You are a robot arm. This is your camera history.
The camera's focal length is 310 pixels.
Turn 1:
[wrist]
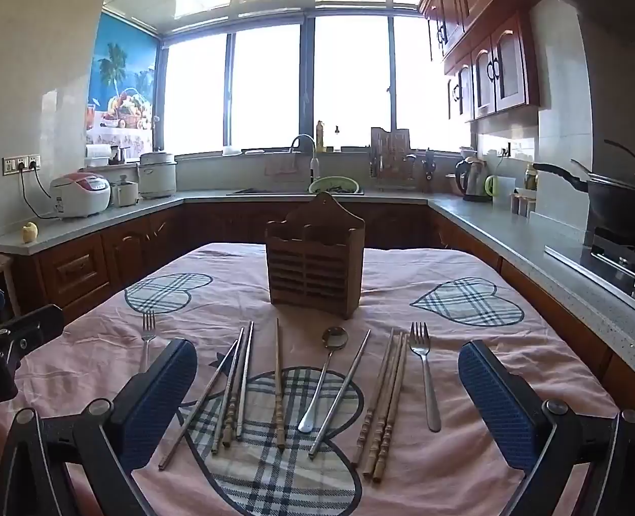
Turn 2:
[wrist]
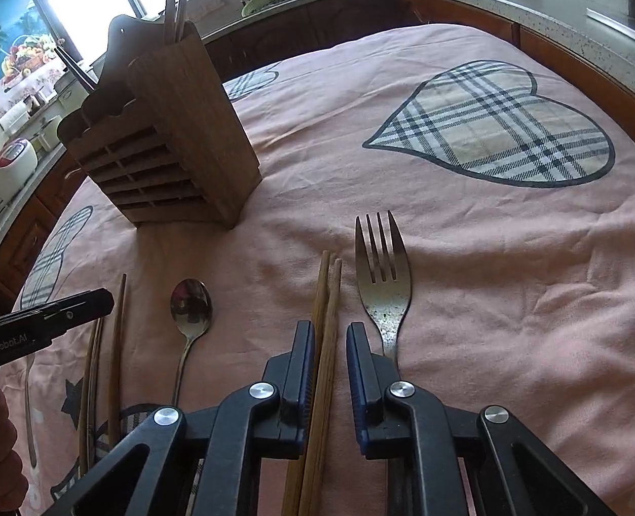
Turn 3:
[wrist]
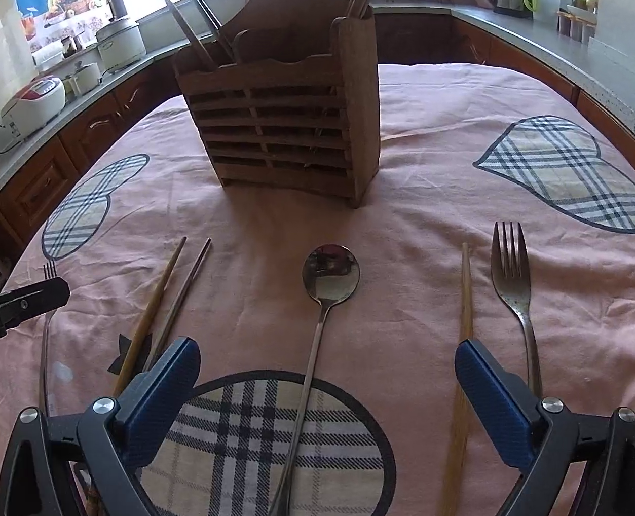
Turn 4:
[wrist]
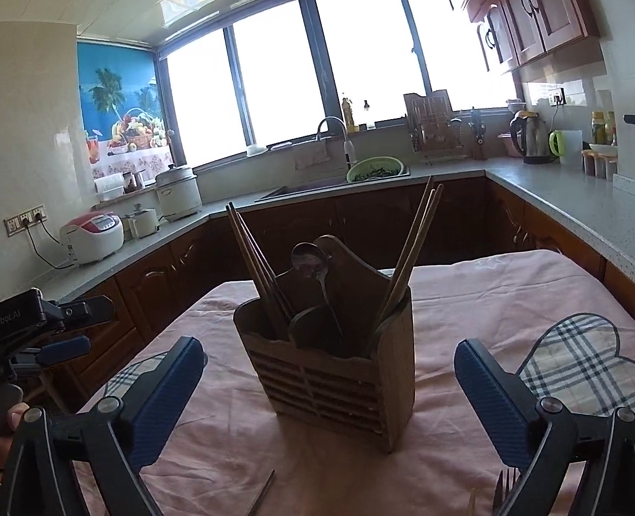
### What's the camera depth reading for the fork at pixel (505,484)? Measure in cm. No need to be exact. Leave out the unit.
16

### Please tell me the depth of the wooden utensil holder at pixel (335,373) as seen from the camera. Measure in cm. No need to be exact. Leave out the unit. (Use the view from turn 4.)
23

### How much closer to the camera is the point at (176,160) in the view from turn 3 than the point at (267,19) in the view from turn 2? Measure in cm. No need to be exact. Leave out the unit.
69

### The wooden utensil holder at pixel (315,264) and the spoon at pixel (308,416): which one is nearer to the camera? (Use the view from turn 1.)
spoon

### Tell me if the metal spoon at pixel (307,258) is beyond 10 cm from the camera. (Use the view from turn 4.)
yep

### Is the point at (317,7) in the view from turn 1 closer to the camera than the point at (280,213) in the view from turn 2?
nope

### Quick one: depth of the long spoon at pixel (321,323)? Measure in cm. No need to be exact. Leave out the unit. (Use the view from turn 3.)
18

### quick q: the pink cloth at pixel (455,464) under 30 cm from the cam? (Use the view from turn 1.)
yep

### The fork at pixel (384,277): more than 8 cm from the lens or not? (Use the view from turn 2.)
yep

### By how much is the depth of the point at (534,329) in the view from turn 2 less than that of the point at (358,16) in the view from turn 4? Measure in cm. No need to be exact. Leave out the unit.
156

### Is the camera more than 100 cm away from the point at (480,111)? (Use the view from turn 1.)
yep

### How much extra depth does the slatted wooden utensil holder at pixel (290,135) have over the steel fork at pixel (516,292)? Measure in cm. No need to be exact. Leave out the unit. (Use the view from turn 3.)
5

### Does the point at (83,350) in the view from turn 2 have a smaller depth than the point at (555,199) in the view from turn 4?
yep

